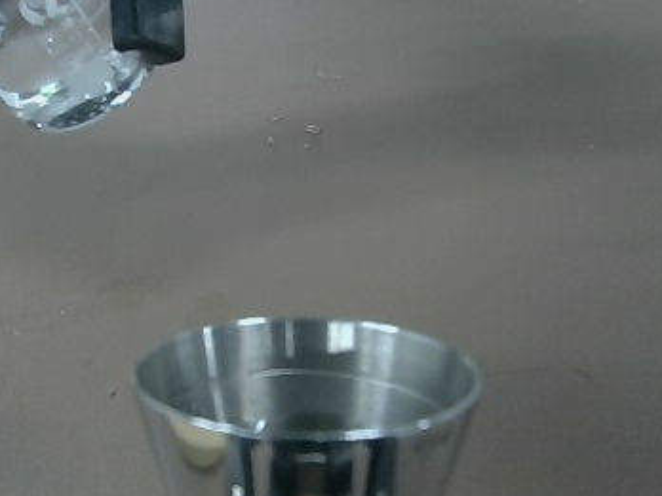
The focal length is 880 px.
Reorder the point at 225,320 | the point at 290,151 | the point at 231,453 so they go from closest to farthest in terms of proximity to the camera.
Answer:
the point at 231,453 → the point at 225,320 → the point at 290,151

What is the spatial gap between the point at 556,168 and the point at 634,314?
100 millimetres

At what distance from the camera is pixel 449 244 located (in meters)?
0.405

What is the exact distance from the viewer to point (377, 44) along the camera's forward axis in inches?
21.51

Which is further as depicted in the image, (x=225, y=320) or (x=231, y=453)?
(x=225, y=320)

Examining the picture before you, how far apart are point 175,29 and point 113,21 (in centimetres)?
1.7

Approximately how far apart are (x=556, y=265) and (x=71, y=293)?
212mm

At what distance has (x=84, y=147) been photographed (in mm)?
478

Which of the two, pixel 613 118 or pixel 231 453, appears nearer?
pixel 231 453

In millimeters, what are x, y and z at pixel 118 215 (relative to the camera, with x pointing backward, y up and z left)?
(-431, 16, 105)

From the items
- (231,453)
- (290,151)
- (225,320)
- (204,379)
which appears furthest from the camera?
(290,151)

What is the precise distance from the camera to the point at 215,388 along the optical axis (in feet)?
0.428

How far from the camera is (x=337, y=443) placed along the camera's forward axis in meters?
0.098

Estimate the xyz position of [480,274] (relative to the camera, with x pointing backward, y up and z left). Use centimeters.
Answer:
(-38.9, -1.1, -6.3)

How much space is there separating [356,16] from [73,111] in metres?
0.380

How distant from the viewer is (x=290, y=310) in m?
0.376

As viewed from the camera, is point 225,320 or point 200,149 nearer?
point 225,320

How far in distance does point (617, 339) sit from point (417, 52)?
24.2cm

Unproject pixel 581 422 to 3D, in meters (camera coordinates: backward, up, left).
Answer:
(-0.329, -0.062, -0.088)

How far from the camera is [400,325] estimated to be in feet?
1.205

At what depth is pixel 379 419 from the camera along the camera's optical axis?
0.135 metres

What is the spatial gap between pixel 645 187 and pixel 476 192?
0.251ft

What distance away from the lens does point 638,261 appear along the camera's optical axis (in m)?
0.392
